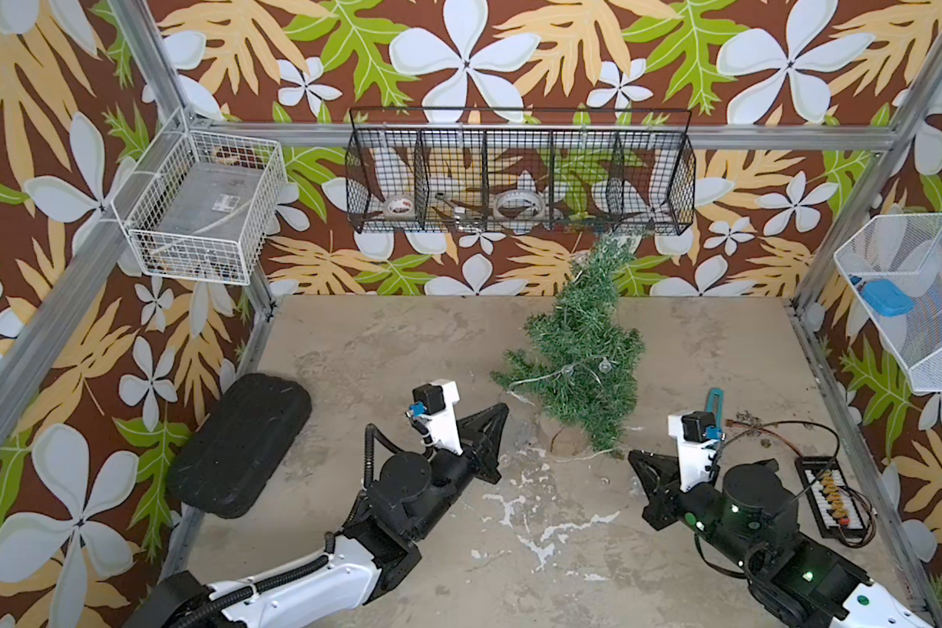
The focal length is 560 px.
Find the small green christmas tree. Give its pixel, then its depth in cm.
(582, 362), 78.6 cm
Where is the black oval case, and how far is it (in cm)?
(229, 460), 91.1 cm
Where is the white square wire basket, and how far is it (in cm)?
(203, 204), 87.5 cm
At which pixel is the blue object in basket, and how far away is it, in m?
(884, 295), 0.881 m
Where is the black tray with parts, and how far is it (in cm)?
(826, 479), 94.7 cm
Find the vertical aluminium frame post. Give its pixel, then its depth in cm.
(887, 159), 97.7 cm
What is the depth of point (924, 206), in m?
0.911
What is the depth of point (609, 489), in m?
0.955
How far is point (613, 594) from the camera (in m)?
0.854
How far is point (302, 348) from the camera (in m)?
1.159
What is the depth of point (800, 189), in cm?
106.1
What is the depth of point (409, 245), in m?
1.161
